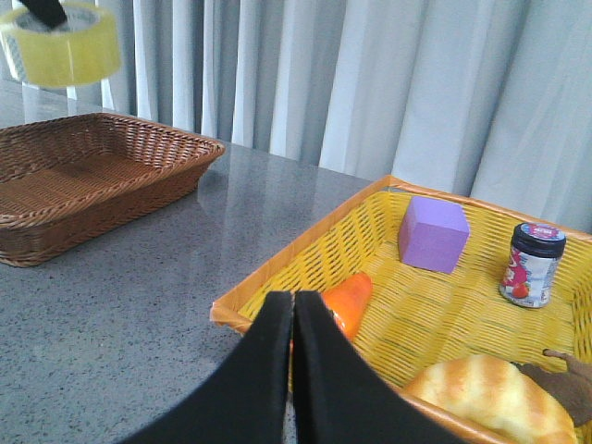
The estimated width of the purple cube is 7cm.
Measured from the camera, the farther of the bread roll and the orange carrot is the orange carrot.
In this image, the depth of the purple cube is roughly 49cm.
